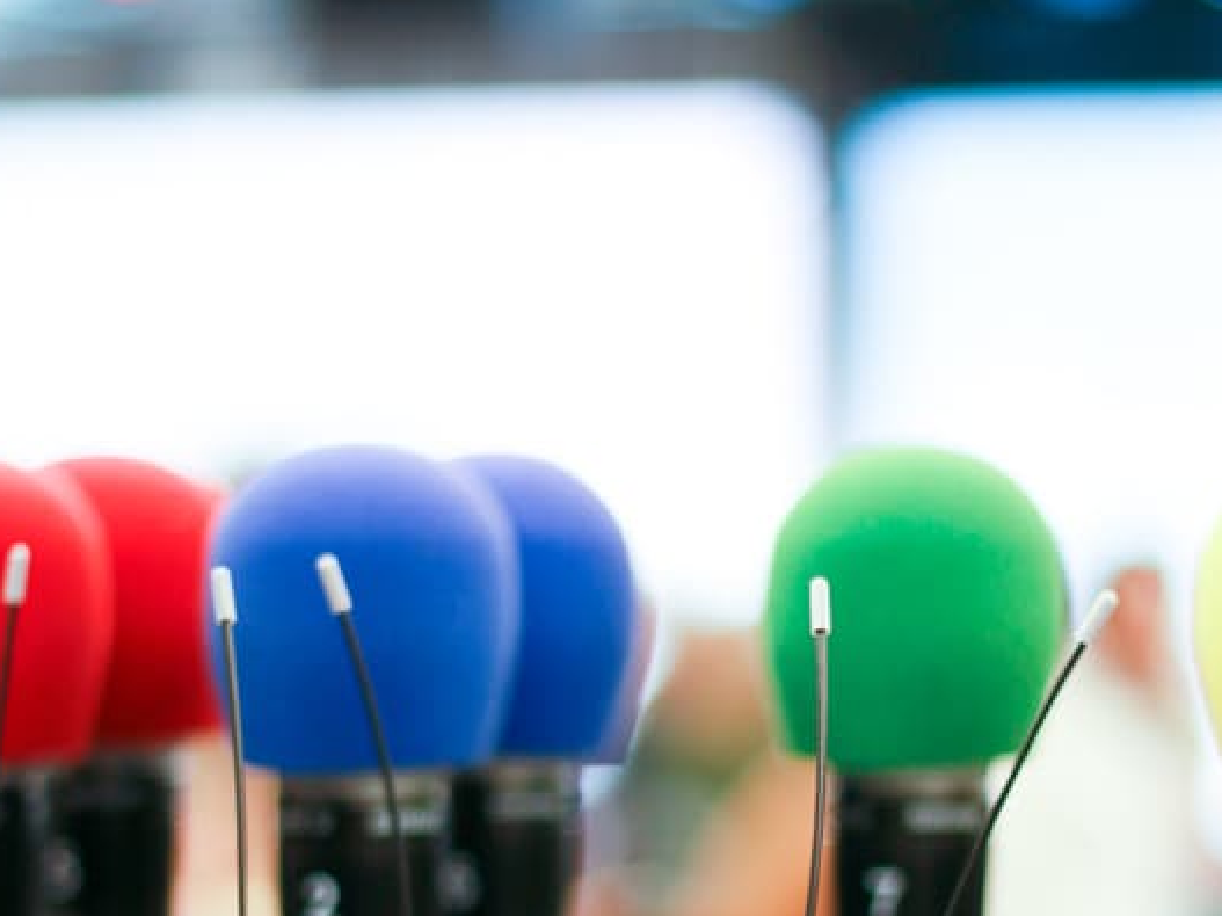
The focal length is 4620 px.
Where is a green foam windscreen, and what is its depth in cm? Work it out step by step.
Pixel: (914, 611)
Edges: (903, 768), (928, 451)
Span in the image = √((928 − 903)² + (768 − 451)²) = 318 px
Actual span ≈ 8.5 cm
Distance = focal length × actual span / span in the image = 4620 × 8.5 / 318 = 123.5 cm
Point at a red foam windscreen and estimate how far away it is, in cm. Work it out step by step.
Pixel: (154, 599)
Edges: (140, 460), (165, 745)
Span in the image = √((165 − 140)² + (745 − 460)²) = 286 px
Actual span ≈ 8.4 cm
Distance = focal length × actual span / span in the image = 4620 × 8.4 / 286 = 135.7 cm
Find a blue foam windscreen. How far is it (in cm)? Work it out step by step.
Pixel: (397, 611)
Edges: (346, 446), (397, 768)
Span in the image = √((397 − 346)² + (768 − 446)²) = 326 px
Actual span ≈ 8.5 cm
Distance = focal length × actual span / span in the image = 4620 × 8.5 / 326 = 120.5 cm
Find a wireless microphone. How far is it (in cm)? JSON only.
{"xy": [330, 759], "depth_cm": 122.2}
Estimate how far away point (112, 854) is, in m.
1.367
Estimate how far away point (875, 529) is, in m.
1.217
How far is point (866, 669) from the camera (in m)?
1.232
